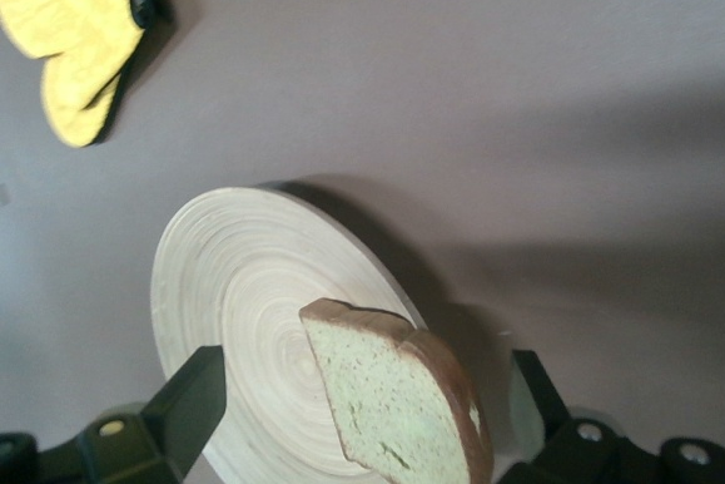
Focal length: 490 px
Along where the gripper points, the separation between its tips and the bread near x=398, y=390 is 0.10 m.
